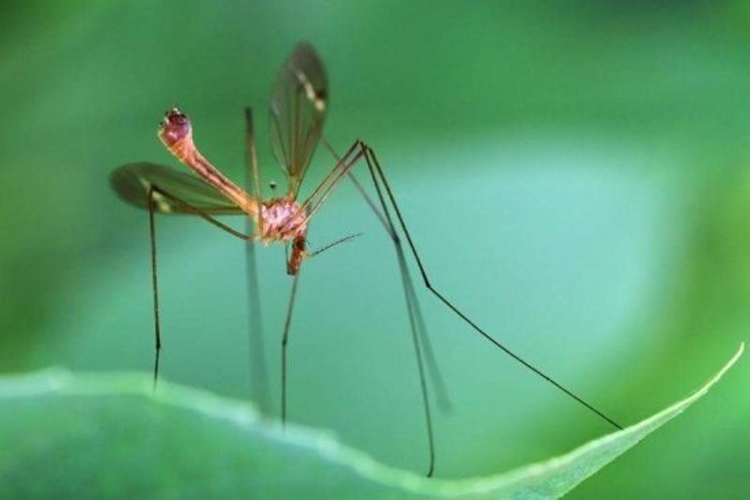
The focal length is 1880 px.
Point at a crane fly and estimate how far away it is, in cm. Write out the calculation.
Position in the image: (291, 215)
Opposite edges: (168, 113), (618, 428)
Size in pixels = sqrt((618 - 168)^2 + (428 - 113)^2) = 549 px
True size: about 3.8 cm
Depth = focal length * true size / size in pixels = 1880 * 3.8 / 549 = 13.0 cm
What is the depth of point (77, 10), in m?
0.132
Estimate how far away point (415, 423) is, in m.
0.101
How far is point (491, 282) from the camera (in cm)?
10.9
